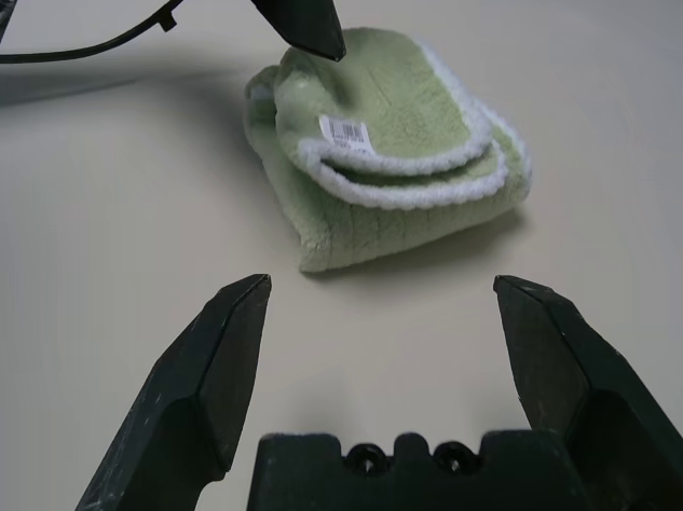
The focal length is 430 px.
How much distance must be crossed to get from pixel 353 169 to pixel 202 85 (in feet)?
0.566

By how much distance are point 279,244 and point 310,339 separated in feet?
0.187

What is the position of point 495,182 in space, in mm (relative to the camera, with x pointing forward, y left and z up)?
(213, -77, 36)

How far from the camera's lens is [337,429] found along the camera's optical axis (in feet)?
0.558

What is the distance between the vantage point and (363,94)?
0.750ft

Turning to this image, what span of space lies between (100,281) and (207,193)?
7.4 centimetres

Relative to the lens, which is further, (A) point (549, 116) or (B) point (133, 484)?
(A) point (549, 116)

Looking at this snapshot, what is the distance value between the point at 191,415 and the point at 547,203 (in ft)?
0.855

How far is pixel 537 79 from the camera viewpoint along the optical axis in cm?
38.0

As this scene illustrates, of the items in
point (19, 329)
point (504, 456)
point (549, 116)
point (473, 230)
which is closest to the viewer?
point (504, 456)

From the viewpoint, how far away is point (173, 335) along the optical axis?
184mm

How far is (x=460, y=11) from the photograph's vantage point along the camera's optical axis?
0.453 m

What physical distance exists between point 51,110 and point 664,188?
0.419 metres

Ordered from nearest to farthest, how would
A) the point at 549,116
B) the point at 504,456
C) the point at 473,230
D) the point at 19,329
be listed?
the point at 504,456
the point at 19,329
the point at 473,230
the point at 549,116

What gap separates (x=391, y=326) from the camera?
202mm

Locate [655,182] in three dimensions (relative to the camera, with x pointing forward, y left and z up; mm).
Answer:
(306, -226, 52)

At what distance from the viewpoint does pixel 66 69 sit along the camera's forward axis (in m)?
0.295

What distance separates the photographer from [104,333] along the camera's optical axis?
0.591ft

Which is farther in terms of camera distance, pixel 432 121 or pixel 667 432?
pixel 432 121

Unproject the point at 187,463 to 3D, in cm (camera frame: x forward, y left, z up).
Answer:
(7.8, 2.9, -3.8)

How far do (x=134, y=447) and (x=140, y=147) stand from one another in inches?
9.09

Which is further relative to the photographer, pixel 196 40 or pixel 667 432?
pixel 196 40

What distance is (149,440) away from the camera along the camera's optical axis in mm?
67
